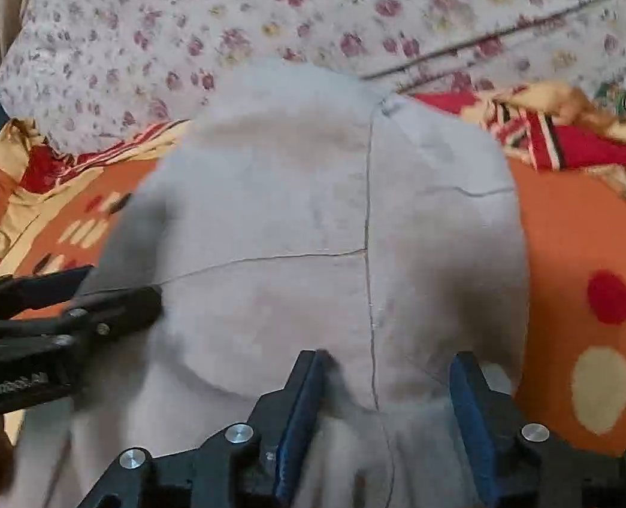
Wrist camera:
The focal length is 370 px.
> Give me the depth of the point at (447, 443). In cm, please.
Its depth is about 8.7 cm.
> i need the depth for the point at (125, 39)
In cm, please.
Close to 47.8 cm.
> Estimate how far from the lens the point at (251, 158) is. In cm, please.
I'd say 16.6 cm.
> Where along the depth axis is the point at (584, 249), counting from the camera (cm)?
Depth: 16.0 cm.
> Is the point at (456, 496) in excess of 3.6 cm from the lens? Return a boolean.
true
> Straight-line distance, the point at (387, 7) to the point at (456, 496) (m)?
Around 0.422 m.
